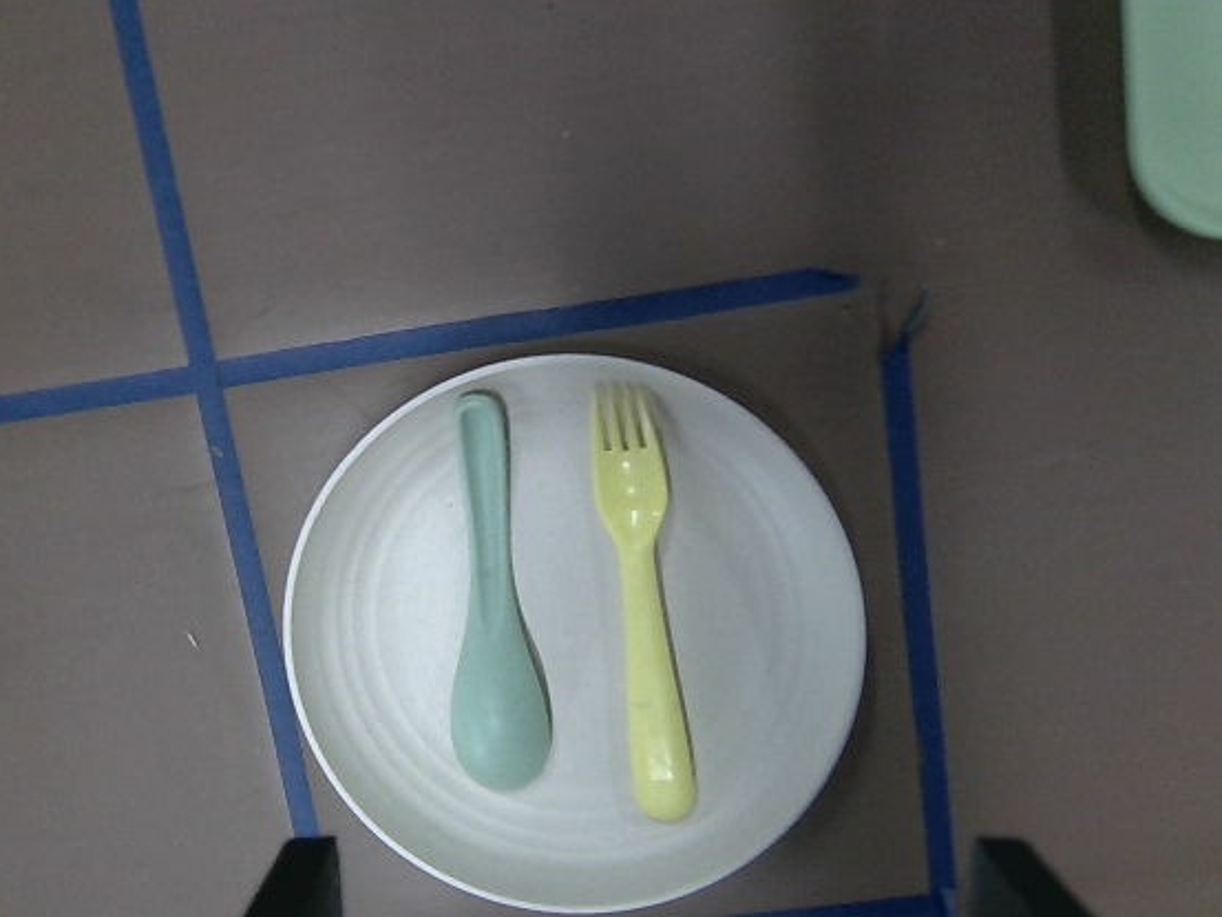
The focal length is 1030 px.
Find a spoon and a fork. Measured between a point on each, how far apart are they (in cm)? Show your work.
Spoon: pixel (491, 641), depth ~ 38.2 cm
Fork: pixel (648, 641), depth ~ 37.4 cm
Offset across the image ~ 5.7 cm
Depth offset = 38.2 - 37.4 = 0.8 cm
Distance = sqrt(offset across the image**2 + depth offset**2) = sqrt(5.7**2 + 0.8**2) = 5.8 cm
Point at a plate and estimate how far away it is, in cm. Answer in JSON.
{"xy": [772, 641], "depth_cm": 38.6}
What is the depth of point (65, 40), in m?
0.350
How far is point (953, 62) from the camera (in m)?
0.338
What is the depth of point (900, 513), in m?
0.373
